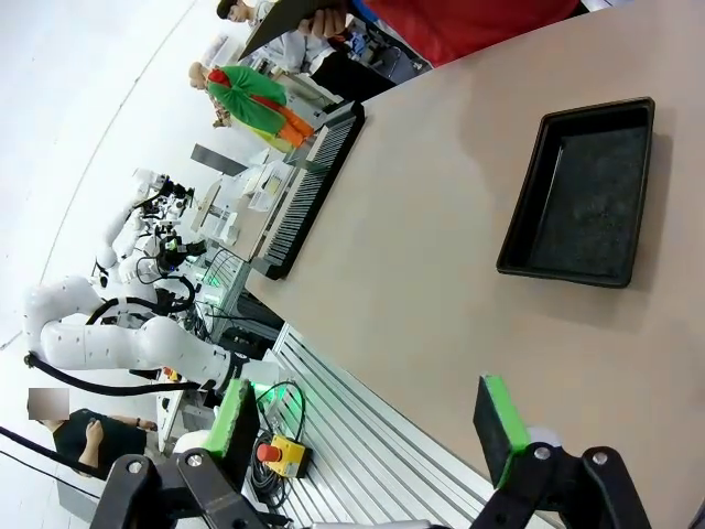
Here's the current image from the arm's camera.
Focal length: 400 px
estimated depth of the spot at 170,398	208.1cm
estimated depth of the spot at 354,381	78.2cm
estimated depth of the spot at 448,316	42.8cm
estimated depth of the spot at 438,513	47.2cm
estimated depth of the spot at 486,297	39.5cm
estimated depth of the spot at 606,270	27.8cm
